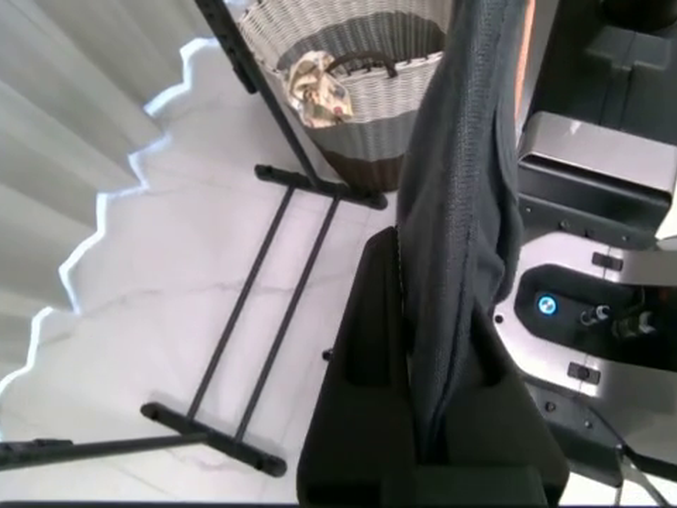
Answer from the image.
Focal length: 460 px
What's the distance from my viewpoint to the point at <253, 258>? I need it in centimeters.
approx. 130.9 cm
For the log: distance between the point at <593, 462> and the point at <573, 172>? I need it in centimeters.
approx. 24.8 cm
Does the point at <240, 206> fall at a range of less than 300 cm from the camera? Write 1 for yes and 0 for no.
1
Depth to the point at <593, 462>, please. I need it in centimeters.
approx. 36.3 cm
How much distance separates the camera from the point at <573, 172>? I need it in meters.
approx. 0.402 m
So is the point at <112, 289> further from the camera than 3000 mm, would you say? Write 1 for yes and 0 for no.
0
